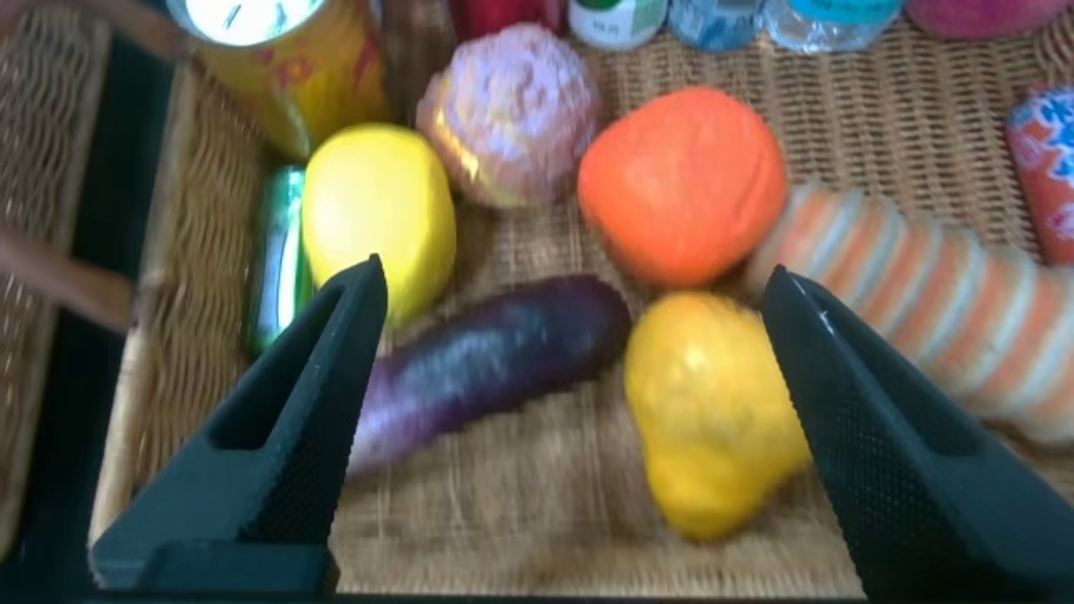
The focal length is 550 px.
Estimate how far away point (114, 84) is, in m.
0.283
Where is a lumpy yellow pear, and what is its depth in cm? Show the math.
Location: (714, 411)
Edge pixels: (665, 295), (749, 520)
Apparent span = √((749 − 665)² + (520 − 295)²) = 240 px
True span ≈ 8.2 cm
Depth = focal length × true span ÷ apparent span = 550 × 8.2 ÷ 240 = 18.8 cm
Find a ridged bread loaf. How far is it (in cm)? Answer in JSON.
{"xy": [932, 311], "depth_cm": 19.7}
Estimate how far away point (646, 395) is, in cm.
18.1
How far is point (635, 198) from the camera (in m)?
0.196
